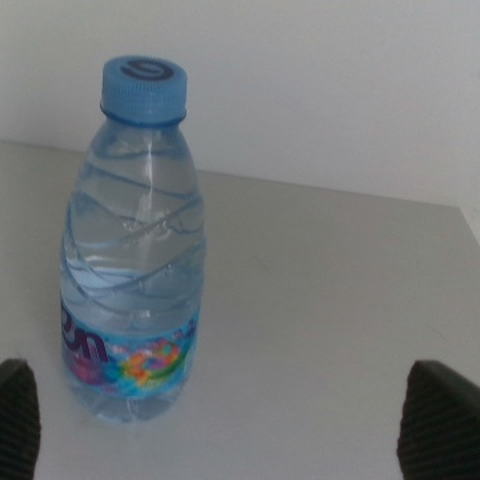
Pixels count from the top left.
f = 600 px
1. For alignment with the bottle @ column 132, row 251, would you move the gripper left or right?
Left.
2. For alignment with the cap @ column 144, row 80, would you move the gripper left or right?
Left.
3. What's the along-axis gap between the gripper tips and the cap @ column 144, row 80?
About 12.0 cm.
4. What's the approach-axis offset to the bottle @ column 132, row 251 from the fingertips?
About 12.5 cm.
